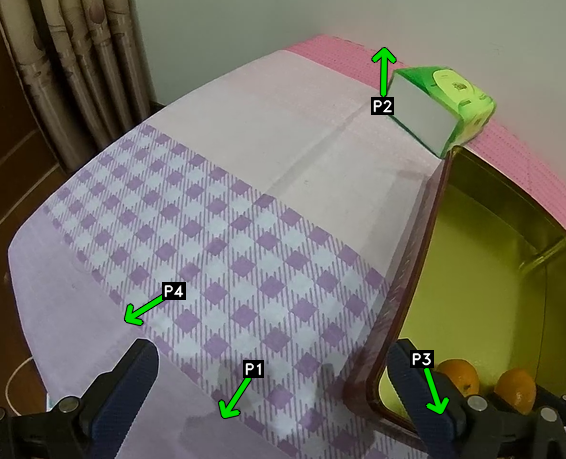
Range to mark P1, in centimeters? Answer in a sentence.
In this image, the depth of mark P1 is roughly 14.8 cm.
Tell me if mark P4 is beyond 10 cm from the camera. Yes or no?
Yes.
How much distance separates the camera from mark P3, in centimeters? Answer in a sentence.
The picture puts mark P3 at a depth of 6.2 cm.
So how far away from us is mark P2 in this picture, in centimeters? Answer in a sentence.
From the lens, mark P2 is about 43.3 cm away.
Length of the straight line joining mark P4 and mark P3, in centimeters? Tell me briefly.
Straight-line distance, mark P4 to mark P3: 18.7 cm.
